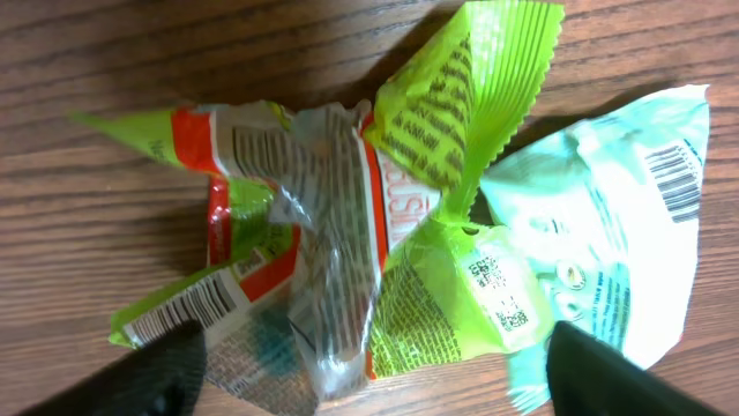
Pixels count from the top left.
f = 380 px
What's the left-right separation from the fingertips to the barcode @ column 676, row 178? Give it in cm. right by 9.5 centimeters
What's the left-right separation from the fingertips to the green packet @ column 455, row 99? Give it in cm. right by 2.0 centimeters
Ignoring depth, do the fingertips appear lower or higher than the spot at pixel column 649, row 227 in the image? lower
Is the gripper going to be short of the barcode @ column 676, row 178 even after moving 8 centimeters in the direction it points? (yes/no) no
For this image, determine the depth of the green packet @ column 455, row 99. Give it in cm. 8.6 centimeters
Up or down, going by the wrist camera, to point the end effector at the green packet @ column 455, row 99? up
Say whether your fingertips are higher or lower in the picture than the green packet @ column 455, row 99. lower
